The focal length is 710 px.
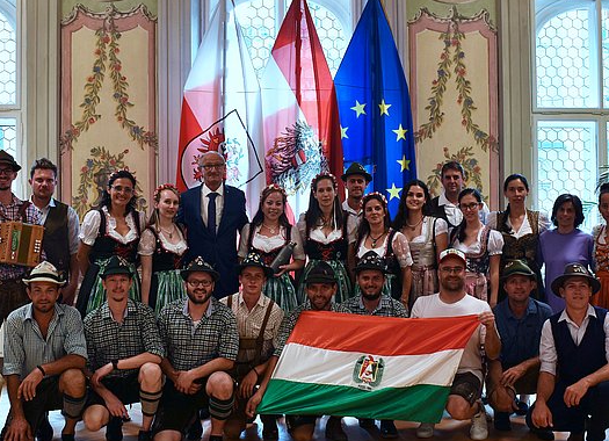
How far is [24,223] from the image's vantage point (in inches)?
168

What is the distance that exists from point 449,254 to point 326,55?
2.94 m

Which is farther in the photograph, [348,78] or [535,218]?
[348,78]

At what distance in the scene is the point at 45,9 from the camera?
594 centimetres

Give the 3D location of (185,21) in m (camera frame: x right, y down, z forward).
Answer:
(-0.97, -1.62, 5.90)

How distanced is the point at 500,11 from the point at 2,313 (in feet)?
14.9

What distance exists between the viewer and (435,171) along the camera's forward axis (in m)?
5.99

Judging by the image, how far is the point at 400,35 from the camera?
596 centimetres

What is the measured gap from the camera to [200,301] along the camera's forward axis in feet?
12.4

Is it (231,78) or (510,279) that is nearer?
(510,279)

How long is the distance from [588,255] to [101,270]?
2.96m

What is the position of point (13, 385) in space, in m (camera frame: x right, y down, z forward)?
(-1.45, 0.82, 3.53)

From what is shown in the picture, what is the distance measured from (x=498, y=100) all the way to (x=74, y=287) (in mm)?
3742

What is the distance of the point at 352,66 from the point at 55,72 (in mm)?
2417

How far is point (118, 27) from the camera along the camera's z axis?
5.94 m

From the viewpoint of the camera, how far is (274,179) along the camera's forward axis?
558 cm

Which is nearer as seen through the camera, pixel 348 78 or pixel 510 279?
pixel 510 279

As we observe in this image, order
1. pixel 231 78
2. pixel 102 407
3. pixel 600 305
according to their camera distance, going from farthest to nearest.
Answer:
pixel 231 78, pixel 600 305, pixel 102 407

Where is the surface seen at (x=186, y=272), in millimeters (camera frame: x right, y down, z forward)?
(-633, 277, 3812)

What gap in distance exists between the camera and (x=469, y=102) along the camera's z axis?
6.01 metres

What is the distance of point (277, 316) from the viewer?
402cm

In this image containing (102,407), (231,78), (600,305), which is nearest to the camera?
(102,407)

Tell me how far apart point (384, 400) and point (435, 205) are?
156cm
